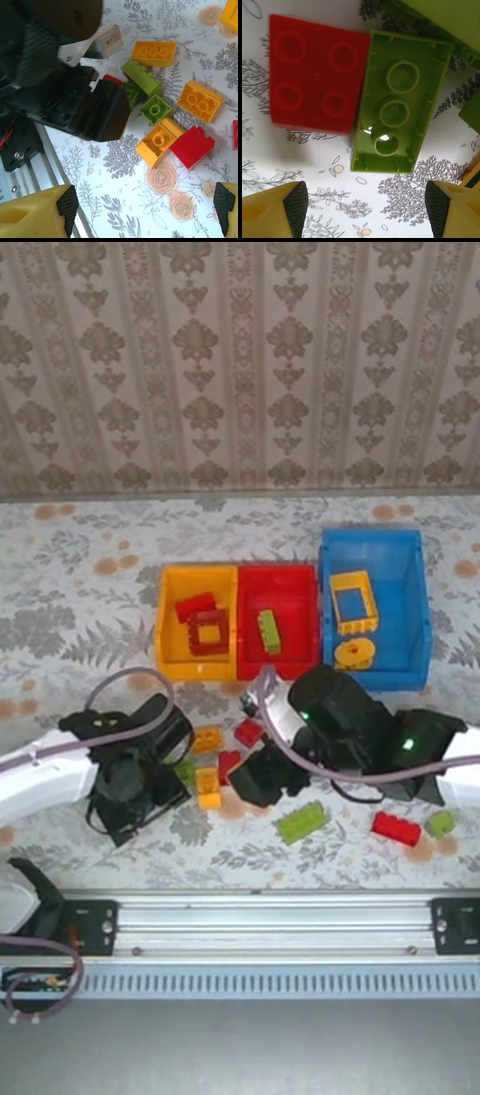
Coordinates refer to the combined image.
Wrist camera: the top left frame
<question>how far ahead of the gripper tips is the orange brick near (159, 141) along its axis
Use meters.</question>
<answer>That'd be 0.133 m.</answer>
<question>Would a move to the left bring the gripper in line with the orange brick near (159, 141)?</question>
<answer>No.</answer>
